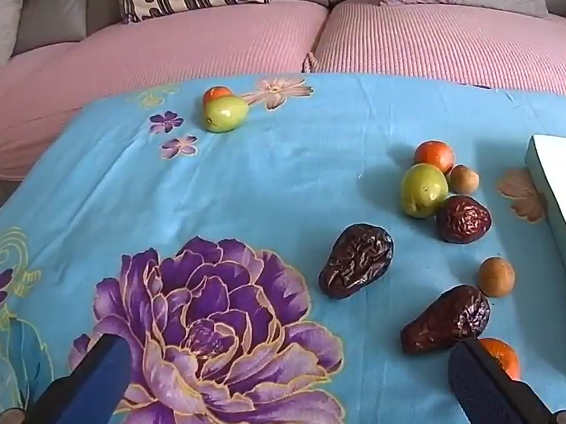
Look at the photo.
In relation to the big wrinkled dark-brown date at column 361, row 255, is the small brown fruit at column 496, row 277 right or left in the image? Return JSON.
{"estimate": "right"}
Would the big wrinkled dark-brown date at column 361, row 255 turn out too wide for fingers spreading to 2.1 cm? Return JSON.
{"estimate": true}
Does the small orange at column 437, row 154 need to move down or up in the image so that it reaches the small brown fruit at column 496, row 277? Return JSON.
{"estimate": "down"}
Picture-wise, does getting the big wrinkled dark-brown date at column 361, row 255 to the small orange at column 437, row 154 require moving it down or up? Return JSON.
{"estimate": "up"}
